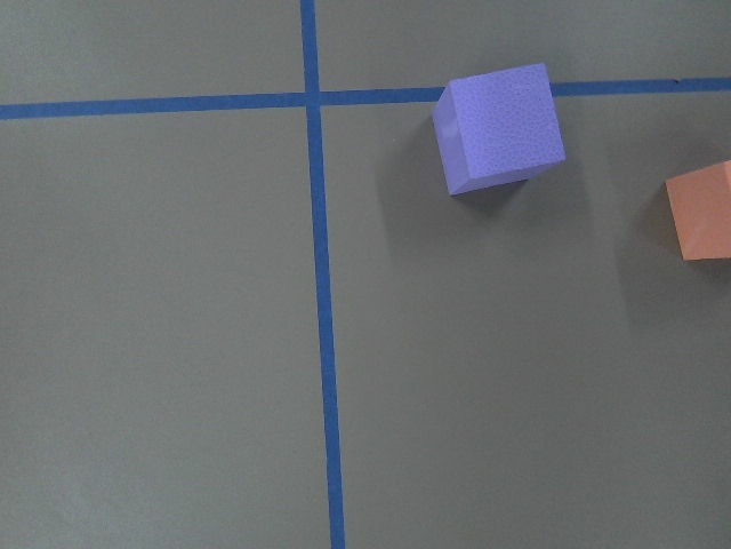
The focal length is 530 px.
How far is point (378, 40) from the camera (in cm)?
37.7
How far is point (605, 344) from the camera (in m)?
0.382
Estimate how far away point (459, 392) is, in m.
0.376
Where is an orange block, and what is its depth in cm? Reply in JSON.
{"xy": [699, 212], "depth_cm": 35.7}
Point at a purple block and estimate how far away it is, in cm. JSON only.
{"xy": [500, 128], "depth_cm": 32.1}
